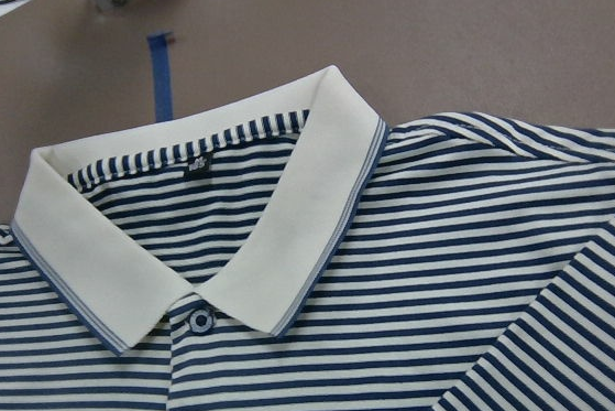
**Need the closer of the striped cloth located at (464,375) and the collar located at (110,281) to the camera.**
The striped cloth.

